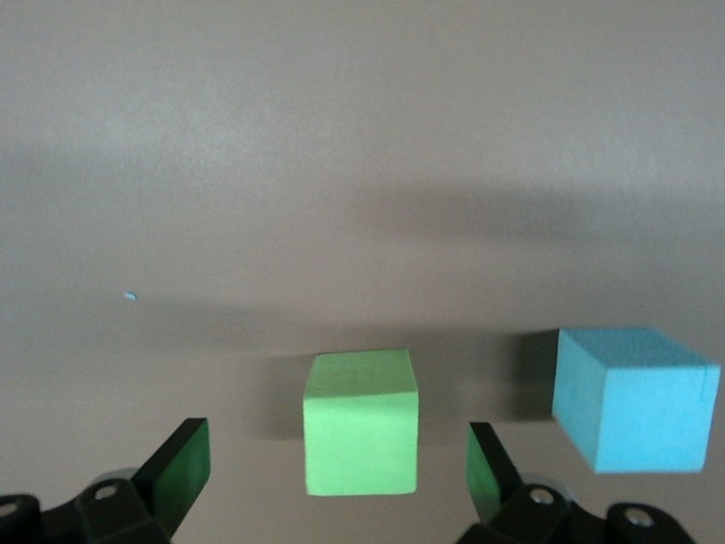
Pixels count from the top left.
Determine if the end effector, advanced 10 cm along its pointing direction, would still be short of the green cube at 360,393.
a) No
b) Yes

a

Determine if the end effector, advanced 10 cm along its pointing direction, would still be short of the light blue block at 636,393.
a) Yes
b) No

b

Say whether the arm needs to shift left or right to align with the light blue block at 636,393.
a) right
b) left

a

